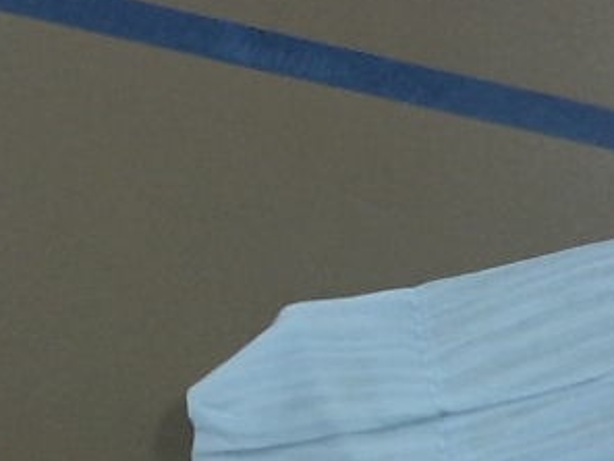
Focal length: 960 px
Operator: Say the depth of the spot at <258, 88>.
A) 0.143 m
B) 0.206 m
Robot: B
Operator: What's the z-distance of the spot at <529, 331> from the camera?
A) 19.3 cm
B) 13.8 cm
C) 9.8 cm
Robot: A
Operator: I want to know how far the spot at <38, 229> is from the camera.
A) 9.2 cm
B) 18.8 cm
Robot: B
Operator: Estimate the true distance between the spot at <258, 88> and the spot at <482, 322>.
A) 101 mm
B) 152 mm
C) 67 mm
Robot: C
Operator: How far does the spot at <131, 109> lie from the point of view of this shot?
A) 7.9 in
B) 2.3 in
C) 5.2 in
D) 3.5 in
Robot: A
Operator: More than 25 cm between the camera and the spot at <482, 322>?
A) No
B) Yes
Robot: A
